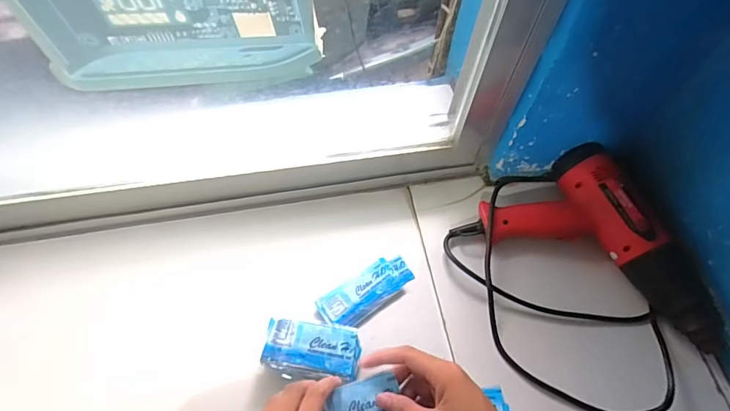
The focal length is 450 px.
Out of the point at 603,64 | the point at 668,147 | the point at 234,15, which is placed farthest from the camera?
the point at 668,147

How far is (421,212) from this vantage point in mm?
621

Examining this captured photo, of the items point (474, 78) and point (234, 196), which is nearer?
point (474, 78)

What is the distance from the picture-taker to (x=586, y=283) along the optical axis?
0.575 meters

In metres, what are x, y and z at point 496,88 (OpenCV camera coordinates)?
(0.146, -0.130, 0.499)

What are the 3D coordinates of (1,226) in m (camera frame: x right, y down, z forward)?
(-0.462, 0.027, 0.573)

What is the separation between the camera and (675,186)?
1.836ft

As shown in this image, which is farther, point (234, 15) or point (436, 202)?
point (436, 202)

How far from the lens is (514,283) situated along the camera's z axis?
57.7 centimetres

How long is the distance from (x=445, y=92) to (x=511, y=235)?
0.962 ft

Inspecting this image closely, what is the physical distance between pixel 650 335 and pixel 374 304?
330mm

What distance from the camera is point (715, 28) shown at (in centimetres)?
45.8

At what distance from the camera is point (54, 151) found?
0.485 m

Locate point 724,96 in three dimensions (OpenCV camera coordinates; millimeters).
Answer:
(379, -115, 474)

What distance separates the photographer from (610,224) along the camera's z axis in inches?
21.68

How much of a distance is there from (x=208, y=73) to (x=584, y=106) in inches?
16.46

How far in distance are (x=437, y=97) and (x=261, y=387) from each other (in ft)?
1.704

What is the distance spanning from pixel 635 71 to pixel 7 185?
71.8 centimetres

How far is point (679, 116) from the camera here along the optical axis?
0.532 m

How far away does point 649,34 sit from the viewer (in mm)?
445

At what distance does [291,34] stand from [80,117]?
0.229 m

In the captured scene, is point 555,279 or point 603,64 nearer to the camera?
point 603,64

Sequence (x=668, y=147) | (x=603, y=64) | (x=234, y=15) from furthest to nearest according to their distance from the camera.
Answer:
(x=668, y=147) → (x=603, y=64) → (x=234, y=15)
